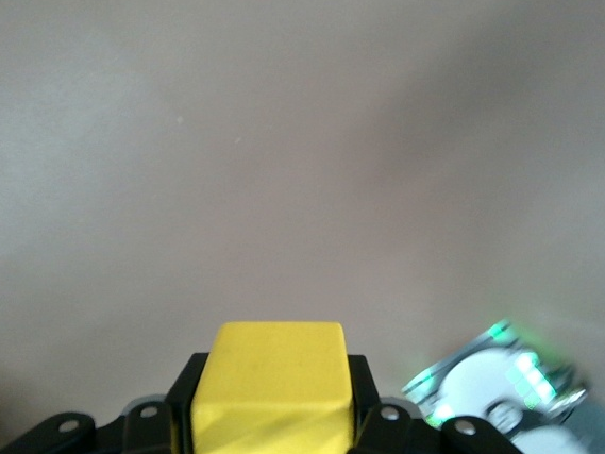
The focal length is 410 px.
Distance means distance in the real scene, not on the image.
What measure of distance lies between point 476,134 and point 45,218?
536 mm

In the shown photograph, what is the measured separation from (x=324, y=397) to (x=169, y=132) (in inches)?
16.08

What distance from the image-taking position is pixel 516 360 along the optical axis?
0.625 m

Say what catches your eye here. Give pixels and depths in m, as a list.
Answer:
- block (272, 398): 0.128 m

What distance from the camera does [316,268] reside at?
22.04 inches

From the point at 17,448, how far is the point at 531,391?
25.27 inches

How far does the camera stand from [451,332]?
63.2 cm

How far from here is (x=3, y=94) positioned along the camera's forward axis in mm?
435

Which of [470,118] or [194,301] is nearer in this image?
[470,118]

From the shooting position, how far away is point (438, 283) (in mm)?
593

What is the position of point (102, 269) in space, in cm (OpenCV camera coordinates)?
(-25.5, 5.4, 52.5)

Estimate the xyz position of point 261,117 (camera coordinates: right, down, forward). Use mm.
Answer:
(-48, -126, 474)

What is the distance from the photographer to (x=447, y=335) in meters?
0.634

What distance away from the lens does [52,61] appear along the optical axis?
1.404ft

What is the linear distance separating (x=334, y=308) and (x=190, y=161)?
283 mm

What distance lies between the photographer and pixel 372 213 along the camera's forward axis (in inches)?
21.13

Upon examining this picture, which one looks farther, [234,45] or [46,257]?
[46,257]

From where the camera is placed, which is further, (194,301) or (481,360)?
(481,360)
